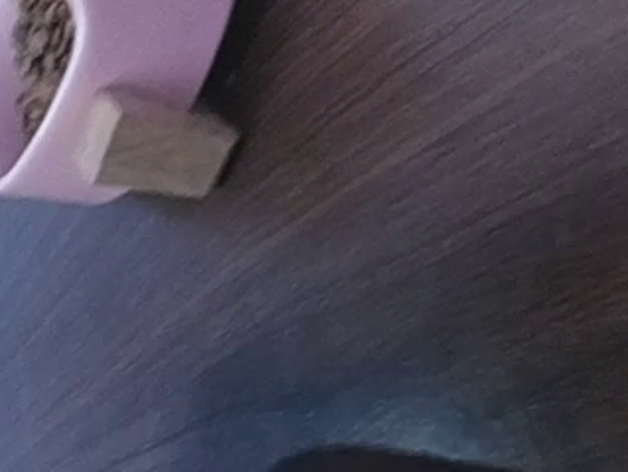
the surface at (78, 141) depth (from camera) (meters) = 0.172
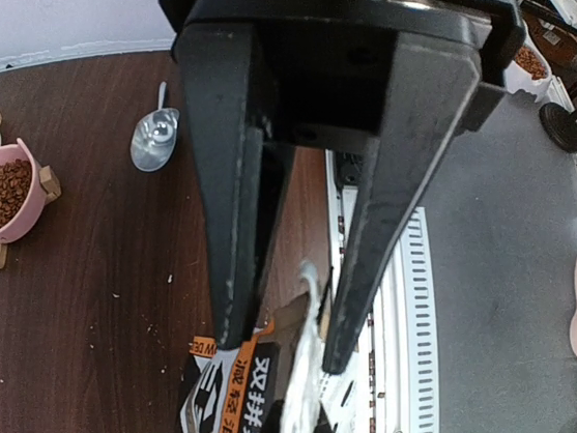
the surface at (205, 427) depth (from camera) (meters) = 0.131
